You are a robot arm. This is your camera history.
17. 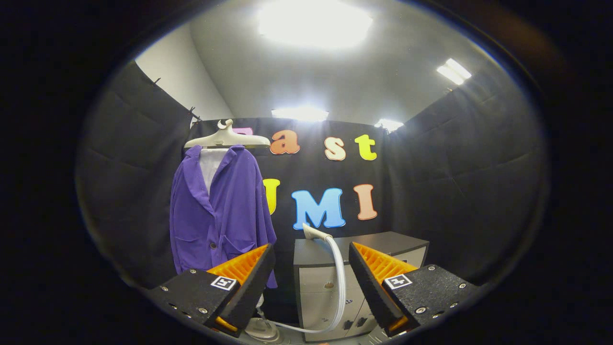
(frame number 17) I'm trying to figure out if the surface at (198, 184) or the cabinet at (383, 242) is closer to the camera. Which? Weighing the surface at (198, 184) against the cabinet at (383, 242) for camera distance, the nearer is the surface at (198, 184).
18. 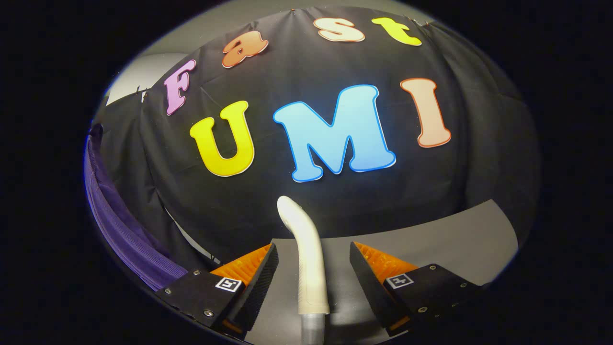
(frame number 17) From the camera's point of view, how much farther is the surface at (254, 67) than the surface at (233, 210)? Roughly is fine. The camera's distance to the surface at (254, 67) is greater than its distance to the surface at (233, 210) by 121 cm.
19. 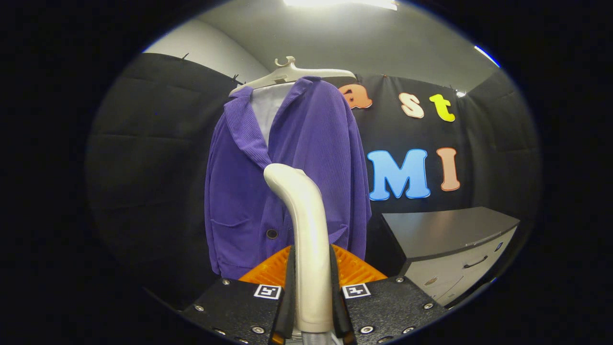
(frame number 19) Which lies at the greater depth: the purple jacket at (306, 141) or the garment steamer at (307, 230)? As for the purple jacket at (306, 141) and the garment steamer at (307, 230), the farther away is the purple jacket.
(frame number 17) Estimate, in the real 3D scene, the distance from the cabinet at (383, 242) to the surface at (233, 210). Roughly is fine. The surface at (233, 210) lies at a distance from the cabinet at (383, 242) of about 61 cm.
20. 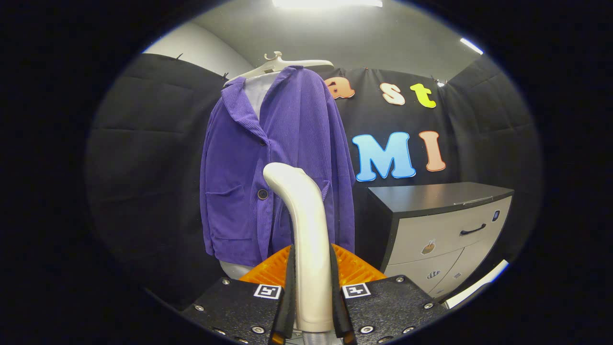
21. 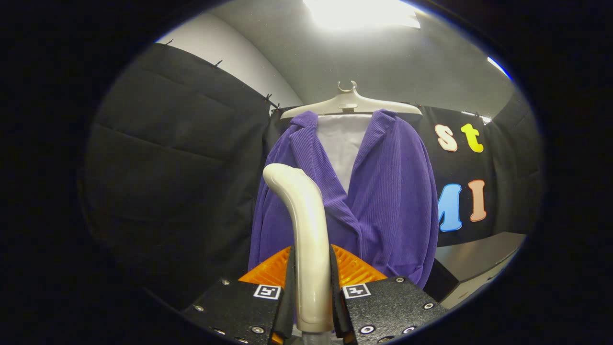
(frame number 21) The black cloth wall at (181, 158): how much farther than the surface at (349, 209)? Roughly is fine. The range offset of the black cloth wall at (181, 158) beyond the surface at (349, 209) is 26 cm.
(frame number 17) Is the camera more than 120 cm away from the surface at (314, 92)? Yes
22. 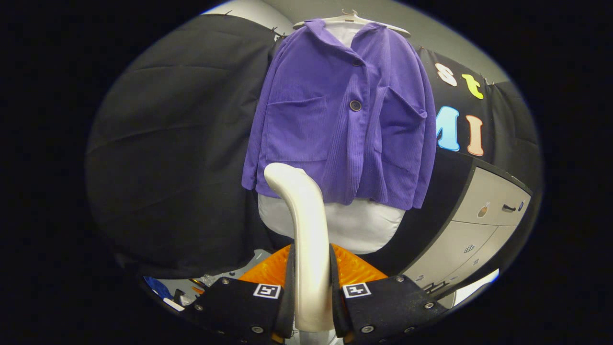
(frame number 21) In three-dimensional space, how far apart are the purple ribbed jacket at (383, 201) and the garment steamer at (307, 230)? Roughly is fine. The estimated distance from the garment steamer at (307, 230) to the purple ribbed jacket at (383, 201) is 17 cm.
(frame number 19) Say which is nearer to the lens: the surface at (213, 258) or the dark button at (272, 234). Of the surface at (213, 258) and the dark button at (272, 234), the lower depth value goes to the dark button at (272, 234).
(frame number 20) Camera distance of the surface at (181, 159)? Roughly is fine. The surface at (181, 159) lies at roughly 66 cm from the camera.
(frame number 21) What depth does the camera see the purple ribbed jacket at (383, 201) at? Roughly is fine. The distance between the lens and the purple ribbed jacket at (383, 201) is 24 cm.
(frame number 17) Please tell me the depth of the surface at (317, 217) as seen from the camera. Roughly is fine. The surface at (317, 217) lies at roughly 102 cm from the camera.
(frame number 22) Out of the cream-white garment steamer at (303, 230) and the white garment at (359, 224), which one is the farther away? Between the cream-white garment steamer at (303, 230) and the white garment at (359, 224), the greater distance from the camera belongs to the white garment.
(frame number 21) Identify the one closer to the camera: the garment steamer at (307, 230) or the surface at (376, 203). Weighing the garment steamer at (307, 230) against the surface at (376, 203) for camera distance, the nearer is the garment steamer at (307, 230).
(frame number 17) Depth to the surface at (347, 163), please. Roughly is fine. Along the camera's viewing axis, the surface at (347, 163) is 116 cm out.
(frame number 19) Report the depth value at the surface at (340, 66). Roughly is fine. The range from the camera to the surface at (340, 66) is 194 cm.
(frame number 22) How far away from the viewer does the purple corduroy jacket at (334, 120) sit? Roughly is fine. The distance from the camera to the purple corduroy jacket at (334, 120) is 27 cm.
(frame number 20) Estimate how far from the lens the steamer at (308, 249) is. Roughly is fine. Measured from the camera, the steamer at (308, 249) is 11 cm away.
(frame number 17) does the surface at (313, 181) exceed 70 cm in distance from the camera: Yes
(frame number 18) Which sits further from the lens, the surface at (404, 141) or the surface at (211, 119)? Looking at the surface at (211, 119) and the surface at (404, 141), the one further back is the surface at (211, 119).
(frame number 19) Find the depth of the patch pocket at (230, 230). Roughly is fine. The camera's distance to the patch pocket at (230, 230) comes out to 30 cm.
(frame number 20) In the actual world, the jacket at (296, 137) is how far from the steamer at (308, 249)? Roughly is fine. Taking depth into account, the jacket at (296, 137) and the steamer at (308, 249) are 26 cm apart.
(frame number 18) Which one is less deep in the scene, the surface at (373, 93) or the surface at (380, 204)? When the surface at (373, 93) and the surface at (380, 204) are compared by distance to the camera, the closer is the surface at (373, 93).
